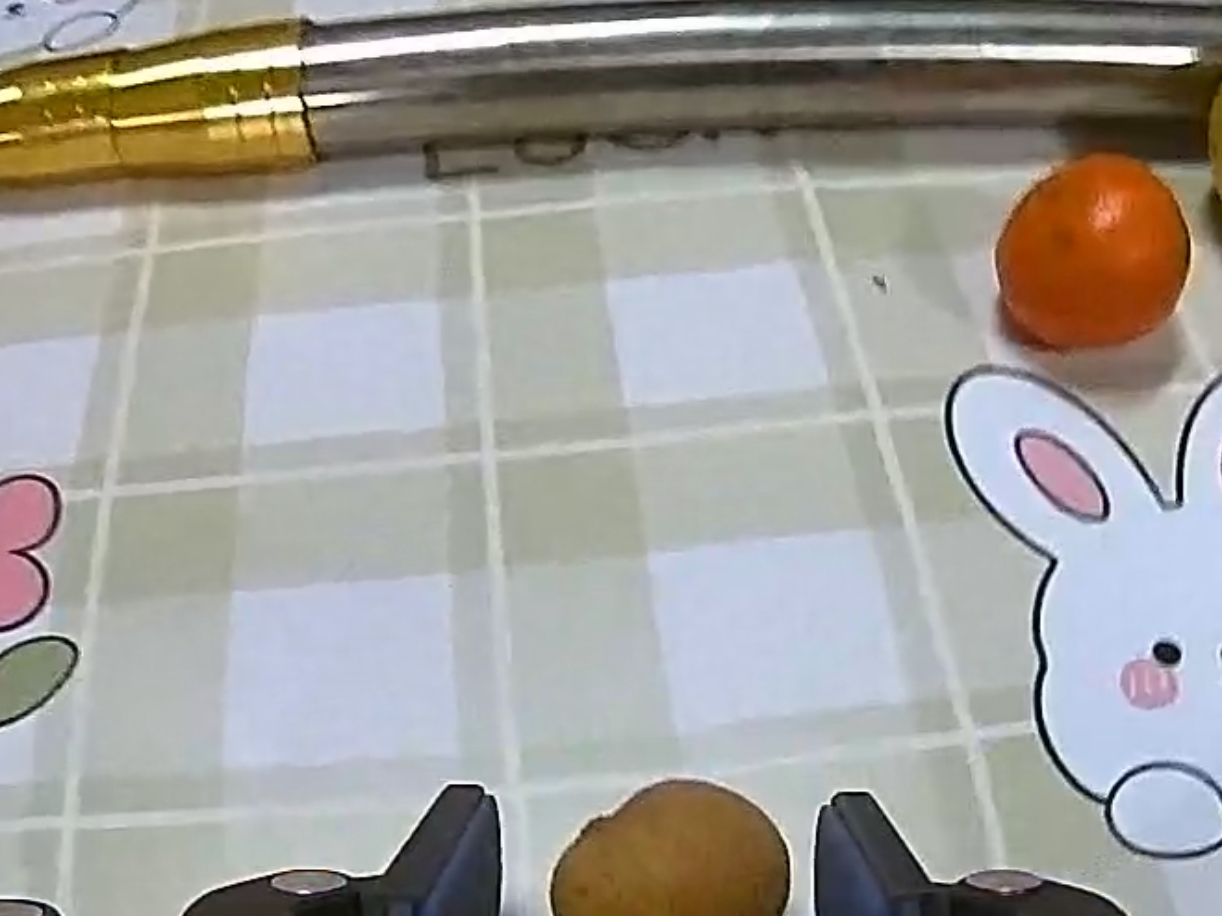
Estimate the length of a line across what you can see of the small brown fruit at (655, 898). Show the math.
Actual size: about 2.8 cm
Endpoints: (549, 885), (786, 915)
Size in the image = sqrt((786 - 549)^2 + (915 - 885)^2) = 239 px
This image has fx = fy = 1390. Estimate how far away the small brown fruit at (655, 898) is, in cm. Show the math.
Distance = focal length * actual size / size in the image = 1390 * 2.8 / 239 = 16.3 cm
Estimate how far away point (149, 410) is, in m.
0.24
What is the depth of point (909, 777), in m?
0.20
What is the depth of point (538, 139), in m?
0.28
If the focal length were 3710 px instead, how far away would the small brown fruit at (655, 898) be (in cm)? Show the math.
Distance = focal length * actual size / size in the image = 3710 * 2.8 / 239 = 43.5 cm
